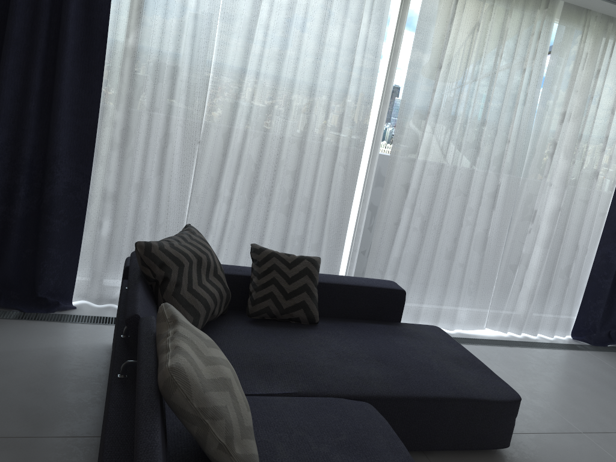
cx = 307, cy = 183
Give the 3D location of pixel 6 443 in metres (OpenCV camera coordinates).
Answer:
(-1.13, 0.98, 2.00)

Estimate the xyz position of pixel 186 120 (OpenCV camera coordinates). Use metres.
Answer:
(-0.75, -0.39, 3.28)

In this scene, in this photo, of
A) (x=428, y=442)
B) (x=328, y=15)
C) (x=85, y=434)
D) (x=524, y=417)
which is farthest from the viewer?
(x=328, y=15)

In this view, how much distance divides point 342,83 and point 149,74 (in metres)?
1.23

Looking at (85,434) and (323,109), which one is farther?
(323,109)

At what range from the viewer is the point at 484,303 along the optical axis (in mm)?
4136

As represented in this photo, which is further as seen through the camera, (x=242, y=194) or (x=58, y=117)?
(x=242, y=194)

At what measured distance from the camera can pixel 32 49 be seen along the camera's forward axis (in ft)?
9.56

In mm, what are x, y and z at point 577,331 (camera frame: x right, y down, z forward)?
(2275, 1252, 4491)

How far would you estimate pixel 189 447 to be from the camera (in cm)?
169

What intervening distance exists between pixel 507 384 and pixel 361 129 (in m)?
1.80

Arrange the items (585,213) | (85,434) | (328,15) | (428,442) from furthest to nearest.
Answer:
1. (585,213)
2. (328,15)
3. (428,442)
4. (85,434)

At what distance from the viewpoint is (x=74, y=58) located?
9.84 feet

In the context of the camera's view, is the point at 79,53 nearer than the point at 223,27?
Yes

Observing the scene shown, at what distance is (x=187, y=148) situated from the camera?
10.9 feet

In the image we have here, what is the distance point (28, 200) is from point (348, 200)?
78.7 inches

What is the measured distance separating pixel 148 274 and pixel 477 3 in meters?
2.81

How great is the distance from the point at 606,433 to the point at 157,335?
8.66 feet

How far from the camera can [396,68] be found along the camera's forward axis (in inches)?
146

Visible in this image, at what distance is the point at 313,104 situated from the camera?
3.48 m

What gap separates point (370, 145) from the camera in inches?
149

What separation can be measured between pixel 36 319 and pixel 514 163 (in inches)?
132

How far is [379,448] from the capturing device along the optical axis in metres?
1.89
